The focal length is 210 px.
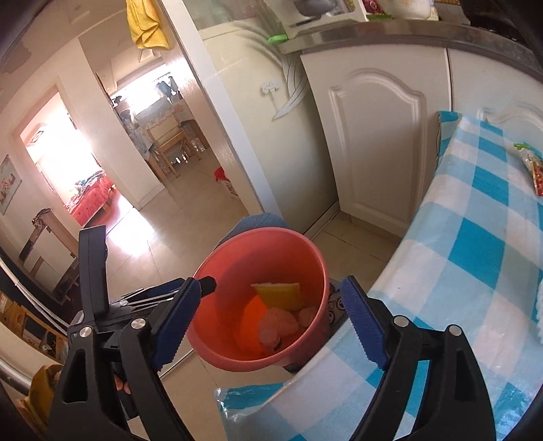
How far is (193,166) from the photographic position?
7.442ft

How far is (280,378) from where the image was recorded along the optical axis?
558mm

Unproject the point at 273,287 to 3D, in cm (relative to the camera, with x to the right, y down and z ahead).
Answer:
(0.0, 12.6, 40.5)

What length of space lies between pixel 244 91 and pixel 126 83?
14.697 ft

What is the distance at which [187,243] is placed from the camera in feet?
4.251

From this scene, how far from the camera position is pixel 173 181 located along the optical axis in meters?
2.214

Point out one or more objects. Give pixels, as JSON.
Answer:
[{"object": "checked tablecloth", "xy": [475, 271]}]

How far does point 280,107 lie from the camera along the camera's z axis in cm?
59.0

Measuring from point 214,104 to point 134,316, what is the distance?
1.580 feet

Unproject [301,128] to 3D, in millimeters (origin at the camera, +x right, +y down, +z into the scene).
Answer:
(99, -335, 672)

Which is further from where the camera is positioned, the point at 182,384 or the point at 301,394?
the point at 182,384

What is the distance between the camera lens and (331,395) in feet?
0.318

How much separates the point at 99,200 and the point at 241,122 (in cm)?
385.9

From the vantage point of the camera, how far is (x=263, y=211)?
69.6 centimetres

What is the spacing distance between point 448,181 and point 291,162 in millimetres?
580

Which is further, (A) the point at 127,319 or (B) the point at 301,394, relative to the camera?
(A) the point at 127,319

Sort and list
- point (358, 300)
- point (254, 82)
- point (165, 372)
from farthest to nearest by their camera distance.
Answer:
point (165, 372) > point (254, 82) > point (358, 300)

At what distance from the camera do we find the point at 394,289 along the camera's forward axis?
131 millimetres
